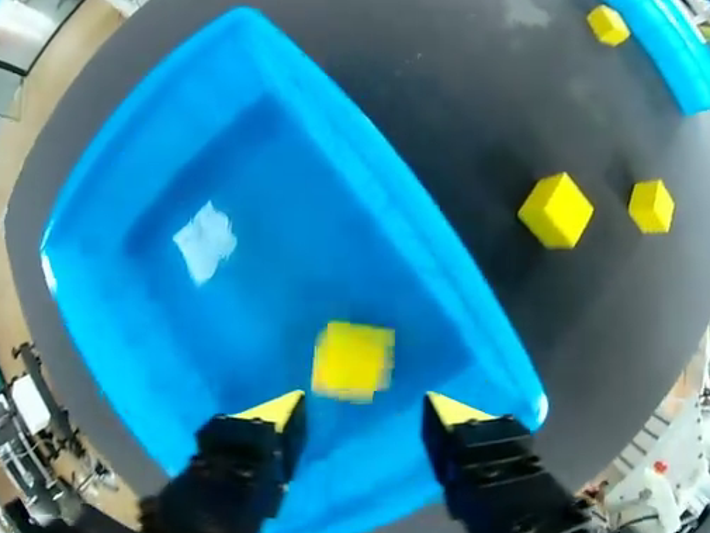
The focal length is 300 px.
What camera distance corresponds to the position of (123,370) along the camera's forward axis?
0.370 ft

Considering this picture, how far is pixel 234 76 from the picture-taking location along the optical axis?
0.401 ft

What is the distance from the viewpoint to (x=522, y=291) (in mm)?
163

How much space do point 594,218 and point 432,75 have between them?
0.489 feet

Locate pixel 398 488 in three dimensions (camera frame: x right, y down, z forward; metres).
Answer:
(0.020, 0.104, 0.110)

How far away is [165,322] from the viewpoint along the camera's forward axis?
16.4 centimetres

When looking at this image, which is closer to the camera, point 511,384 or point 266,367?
point 511,384

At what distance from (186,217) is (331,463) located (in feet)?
0.60

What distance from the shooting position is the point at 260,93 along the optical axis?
14.8 cm

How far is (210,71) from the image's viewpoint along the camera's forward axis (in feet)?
0.35

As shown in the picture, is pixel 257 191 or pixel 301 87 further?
pixel 257 191

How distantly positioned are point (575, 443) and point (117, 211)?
390 mm

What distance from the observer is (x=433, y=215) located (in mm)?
93

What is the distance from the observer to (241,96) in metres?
0.14

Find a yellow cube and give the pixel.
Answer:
(352, 360)

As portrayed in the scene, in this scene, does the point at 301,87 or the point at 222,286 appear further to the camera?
the point at 222,286

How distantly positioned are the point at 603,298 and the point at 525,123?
14.0 centimetres

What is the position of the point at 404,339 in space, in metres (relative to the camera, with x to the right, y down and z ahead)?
(0.028, 0.042, 0.165)
